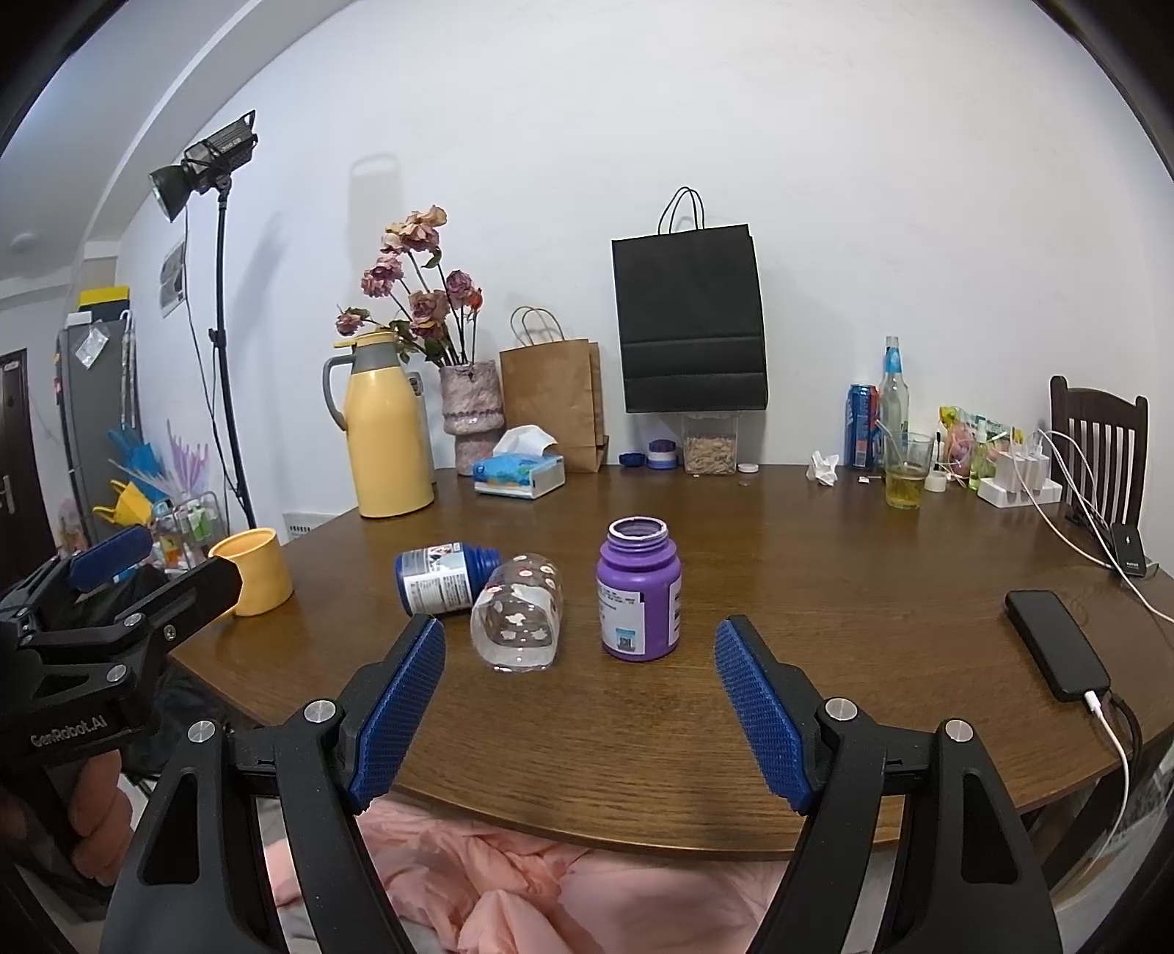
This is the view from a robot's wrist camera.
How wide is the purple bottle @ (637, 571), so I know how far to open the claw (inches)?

2.3 in.

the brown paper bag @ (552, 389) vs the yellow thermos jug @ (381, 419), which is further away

The brown paper bag.

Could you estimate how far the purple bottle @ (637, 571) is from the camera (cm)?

30.3 cm.

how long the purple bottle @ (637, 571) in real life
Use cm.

10.8 cm.

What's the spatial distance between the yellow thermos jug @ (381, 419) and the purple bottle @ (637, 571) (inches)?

21.1 in.

